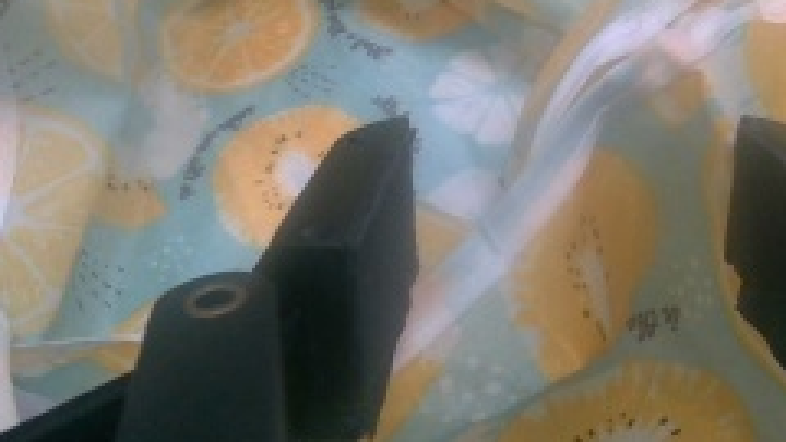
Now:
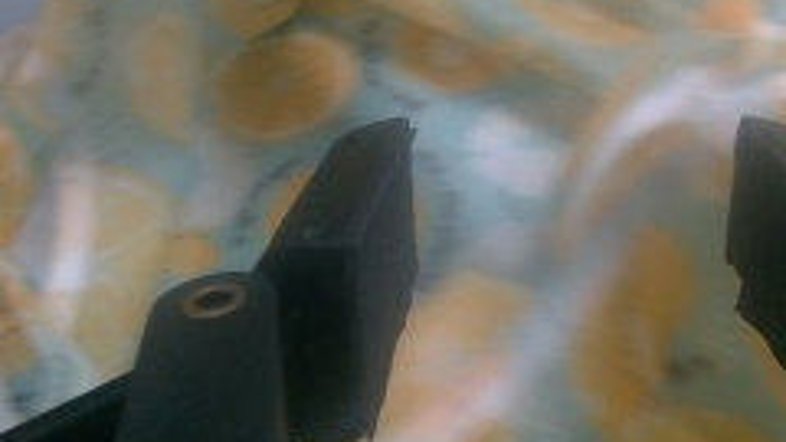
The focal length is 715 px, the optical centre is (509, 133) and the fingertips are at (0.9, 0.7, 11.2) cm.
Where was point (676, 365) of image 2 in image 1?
[638, 315]
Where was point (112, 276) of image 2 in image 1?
[35, 221]
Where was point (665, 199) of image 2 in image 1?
[630, 134]
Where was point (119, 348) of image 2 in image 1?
[45, 298]
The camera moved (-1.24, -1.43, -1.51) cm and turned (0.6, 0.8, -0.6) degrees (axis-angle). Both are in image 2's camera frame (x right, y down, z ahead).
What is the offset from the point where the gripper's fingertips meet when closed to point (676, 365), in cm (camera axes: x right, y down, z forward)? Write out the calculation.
In image 1: (638, 315)
Lens distortion: small
Corrected for the turn = (638, 315) rotated by (-0.6, -0.8, 0.6) degrees = (626, 324)
Shift in x = 626 − 676 = -50 px
Pixels from centre = 626 − 509 = 117 px
Depth = (focal length × move right − pixels from centre × move ahead) ÷ shift = (715 × (-1.24) − 117 × (-1.51)) ÷ (-50) = (-886.6 − (-176.67)) ÷ (-50) = -709.93 ÷ (-50) = 14.2 cm
Right of the camera = (x − centre x) × depth ÷ focal length = (676 − 509) × 14.2 ÷ 715 = 3.3 cm
Down from the camera = (y − centre y) × depth ÷ focal length = (365 − 133) × 14.2 ÷ 715 = 4.6 cm
From the fingertips = (right, down, depth) − fingertips = (3.3, 4.6, 14.2) − (0.9, 0.7, 11.2) = (2.4, 3.9, 3.0) cm
Would closing now pinch that exact spot? no
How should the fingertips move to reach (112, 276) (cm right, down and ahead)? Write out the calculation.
In image 1: (35, 221)
Lens distortion: small
Corrected for the turn = (35, 221) rotated by (-0.6, -0.8, 0.6) degrees = (19, 224)
Shift in x = 19 − 112 = -93 px
Pixels from centre = 19 − 509 = -490 px
Depth = (focal length × move right − pixels from centre × move ahead) ÷ shift = (715 × (-1.24) − (-490) × (-1.51)) ÷ (-93) = (-886.6 − 739.9) ÷ (-93) = -1626.5 ÷ (-93) = 17.5 cm
Right of the camera = (x − centre x) × depth ÷ focal length = (112 − 509) × 17.5 ÷ 715 = -9.7 cm
Down from the camera = (y − centre y) × depth ÷ focal length = (276 − 133) × 17.5 ÷ 715 = 3.5 cm
From the fingertips = (right, down, depth) − fingertips = (-9.7, 3.5, 17.5) − (0.9, 0.7, 11.2) = (-10.6, 2.8, 6.3) cm
Would closing now pinch that exact spot? no
